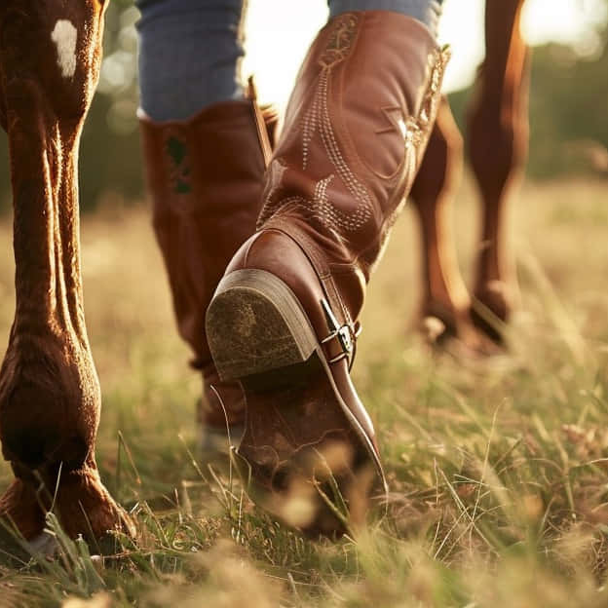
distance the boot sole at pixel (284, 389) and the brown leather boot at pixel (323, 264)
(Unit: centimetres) 10.3 centimetres.
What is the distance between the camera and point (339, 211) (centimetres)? 92.3 centimetres.
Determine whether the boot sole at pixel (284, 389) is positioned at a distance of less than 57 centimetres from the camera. Nope.
